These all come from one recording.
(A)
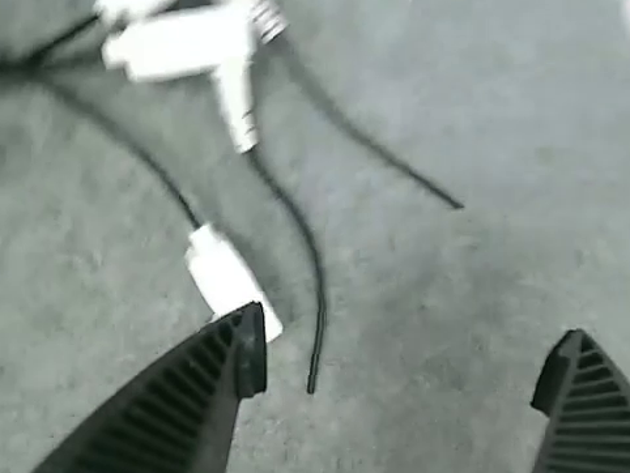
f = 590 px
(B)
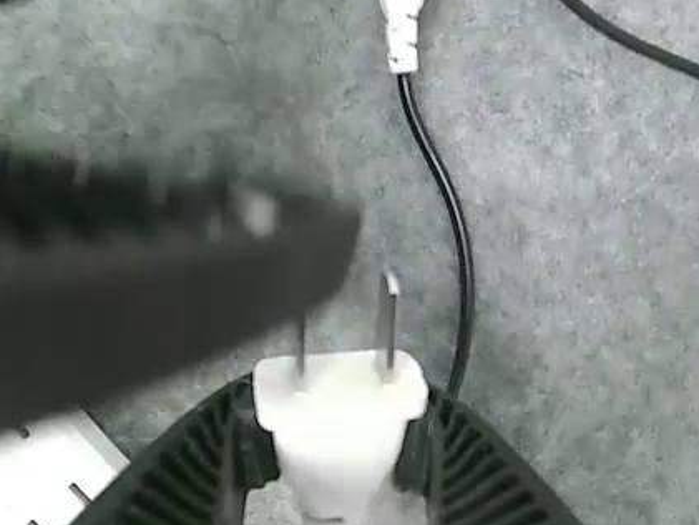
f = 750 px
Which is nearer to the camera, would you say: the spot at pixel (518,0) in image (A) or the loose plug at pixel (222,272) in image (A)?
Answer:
The loose plug at pixel (222,272) in image (A).
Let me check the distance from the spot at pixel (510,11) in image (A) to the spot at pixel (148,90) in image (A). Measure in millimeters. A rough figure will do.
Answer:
190 mm.
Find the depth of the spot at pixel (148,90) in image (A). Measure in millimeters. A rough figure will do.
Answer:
257 mm.
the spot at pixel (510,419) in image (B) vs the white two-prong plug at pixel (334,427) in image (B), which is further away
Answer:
The spot at pixel (510,419) in image (B).
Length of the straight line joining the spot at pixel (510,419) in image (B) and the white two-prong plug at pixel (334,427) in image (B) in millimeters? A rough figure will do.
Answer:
123 mm.
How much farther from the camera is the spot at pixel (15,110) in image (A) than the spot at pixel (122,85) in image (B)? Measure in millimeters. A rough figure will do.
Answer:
38 mm.
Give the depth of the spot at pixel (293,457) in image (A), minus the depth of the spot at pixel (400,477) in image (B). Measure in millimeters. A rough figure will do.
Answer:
181 mm.
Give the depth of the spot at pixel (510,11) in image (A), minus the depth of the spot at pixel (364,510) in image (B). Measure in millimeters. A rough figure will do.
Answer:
192 mm.
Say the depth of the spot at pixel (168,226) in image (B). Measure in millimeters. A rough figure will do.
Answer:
61 mm.
